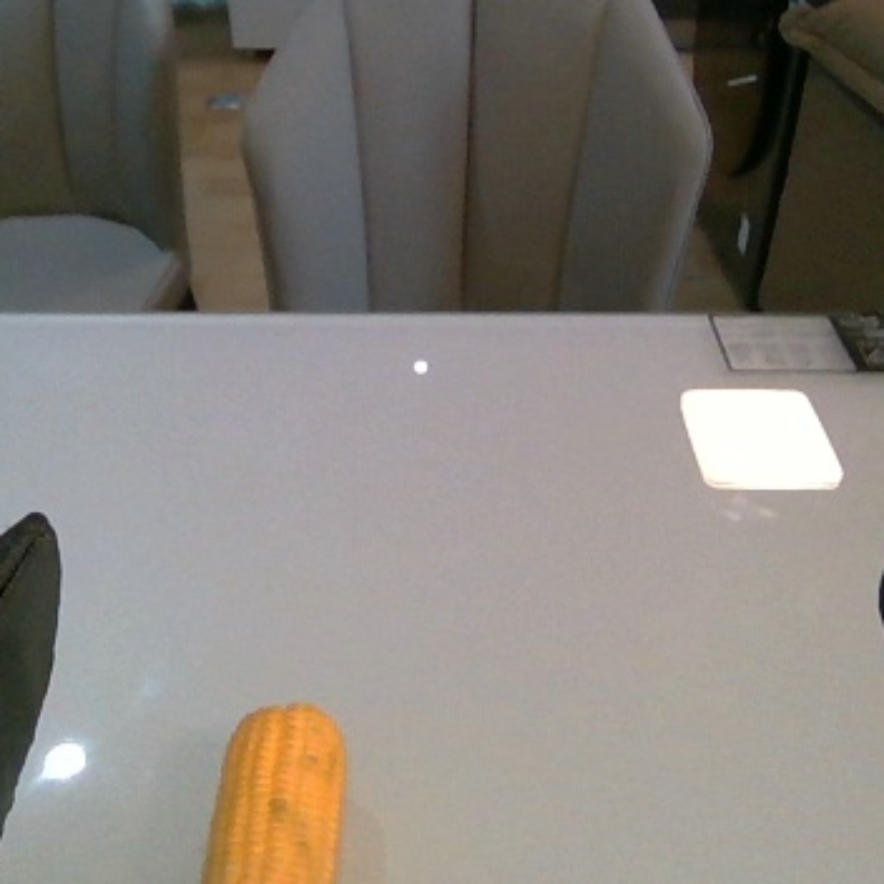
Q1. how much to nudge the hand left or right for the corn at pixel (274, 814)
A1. left by 2.0 inches

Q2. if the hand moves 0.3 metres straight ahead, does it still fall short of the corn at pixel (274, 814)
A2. no

